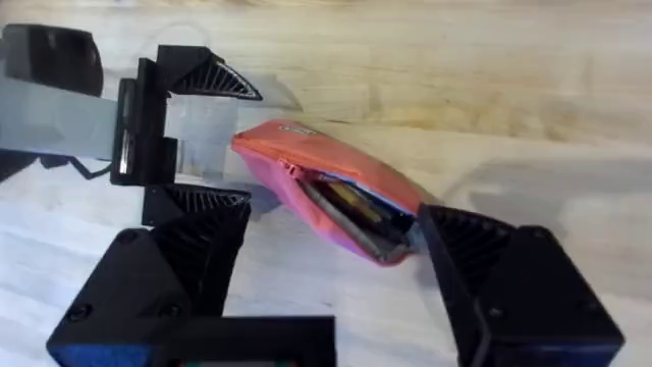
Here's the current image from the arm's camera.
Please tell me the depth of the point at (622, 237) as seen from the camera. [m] 0.34m
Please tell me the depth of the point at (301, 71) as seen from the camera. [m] 0.45m
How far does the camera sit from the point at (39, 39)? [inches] 13in
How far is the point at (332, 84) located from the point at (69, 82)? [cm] 26cm
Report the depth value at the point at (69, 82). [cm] 34cm
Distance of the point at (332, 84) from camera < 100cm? Yes
